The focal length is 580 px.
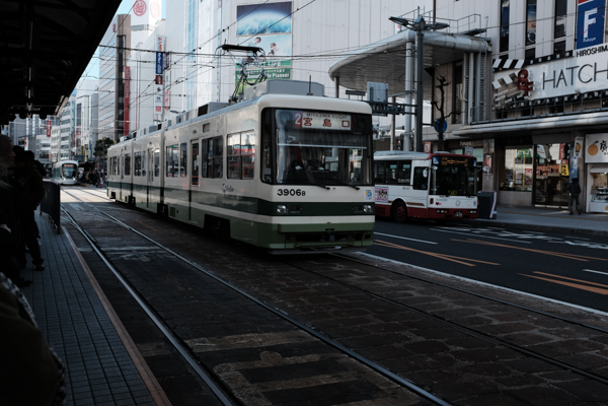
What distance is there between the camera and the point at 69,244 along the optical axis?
1162 centimetres

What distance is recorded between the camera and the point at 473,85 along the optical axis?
102 feet

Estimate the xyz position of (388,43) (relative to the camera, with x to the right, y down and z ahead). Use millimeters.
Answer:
(4545, -8574, 31031)

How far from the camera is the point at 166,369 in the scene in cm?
471

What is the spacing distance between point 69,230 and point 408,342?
11.8 m

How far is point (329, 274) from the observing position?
30.0 ft

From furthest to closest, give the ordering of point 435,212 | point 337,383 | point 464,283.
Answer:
point 435,212 > point 464,283 > point 337,383

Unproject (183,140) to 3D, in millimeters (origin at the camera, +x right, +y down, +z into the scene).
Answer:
(-3094, -1606, 14883)

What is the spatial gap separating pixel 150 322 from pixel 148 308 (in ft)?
2.17

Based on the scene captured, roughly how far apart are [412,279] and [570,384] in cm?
436

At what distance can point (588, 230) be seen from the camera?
18.1 metres

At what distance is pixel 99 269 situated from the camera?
9.30 meters

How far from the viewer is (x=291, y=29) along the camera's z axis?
242 ft

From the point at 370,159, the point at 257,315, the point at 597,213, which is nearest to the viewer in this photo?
the point at 257,315

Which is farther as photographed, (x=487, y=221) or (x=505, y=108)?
(x=505, y=108)

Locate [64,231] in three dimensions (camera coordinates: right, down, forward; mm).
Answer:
(-5821, 701, 14031)

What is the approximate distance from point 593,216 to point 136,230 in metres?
18.6

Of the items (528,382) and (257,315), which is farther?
(257,315)

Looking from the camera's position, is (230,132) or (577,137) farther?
(577,137)

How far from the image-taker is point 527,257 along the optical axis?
11.8 meters

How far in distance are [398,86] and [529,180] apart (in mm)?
15394

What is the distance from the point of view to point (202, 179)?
13.1 meters

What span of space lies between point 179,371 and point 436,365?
2.13 metres
